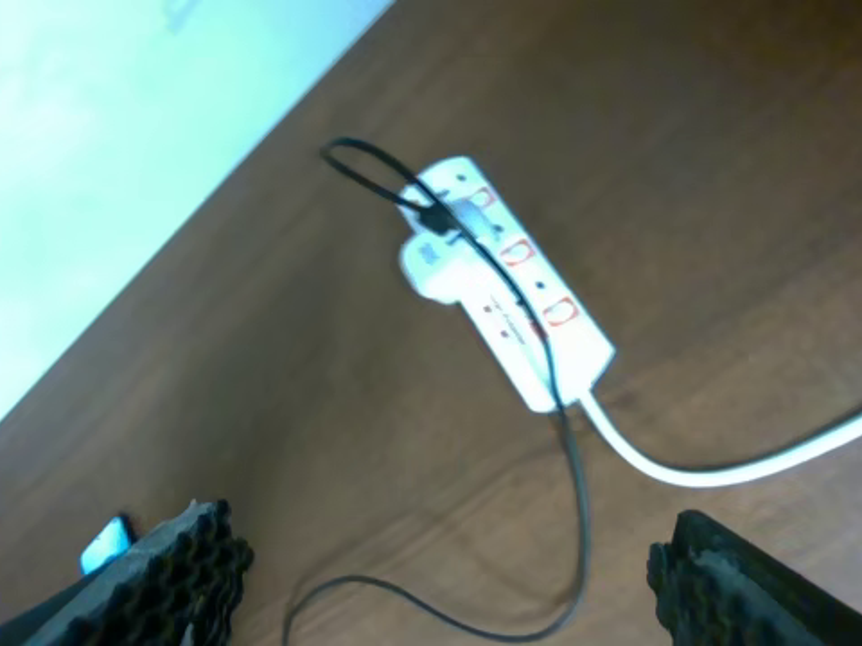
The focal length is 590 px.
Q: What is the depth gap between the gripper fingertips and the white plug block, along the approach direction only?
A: 304mm
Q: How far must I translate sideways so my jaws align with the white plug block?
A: Left: 5mm
